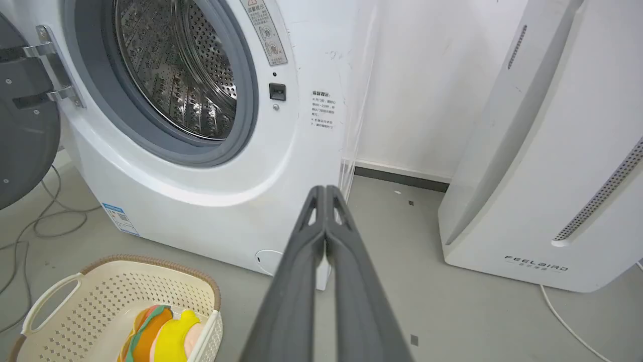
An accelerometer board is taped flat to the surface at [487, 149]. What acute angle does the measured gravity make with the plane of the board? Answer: Approximately 0°
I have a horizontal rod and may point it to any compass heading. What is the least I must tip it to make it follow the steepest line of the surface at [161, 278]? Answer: Approximately 83°
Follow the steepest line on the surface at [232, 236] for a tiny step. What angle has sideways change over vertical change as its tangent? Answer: Approximately 3°
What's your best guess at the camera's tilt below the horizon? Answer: Approximately 37°
